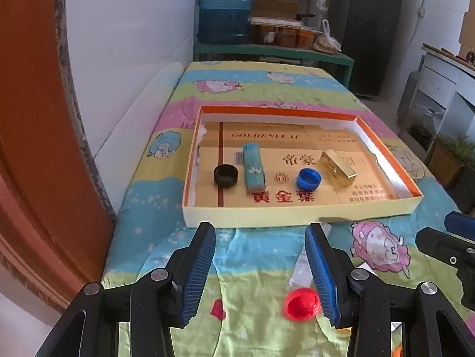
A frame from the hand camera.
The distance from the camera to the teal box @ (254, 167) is 30.3 cm.
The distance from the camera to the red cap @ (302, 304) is 17.5 cm.
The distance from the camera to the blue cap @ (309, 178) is 31.1 cm.
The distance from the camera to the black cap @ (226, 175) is 28.8 cm.
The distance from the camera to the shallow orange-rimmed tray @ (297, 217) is 24.3 cm.
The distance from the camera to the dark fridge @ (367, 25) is 176.0 cm.
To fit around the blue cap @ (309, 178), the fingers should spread 3.1 cm.
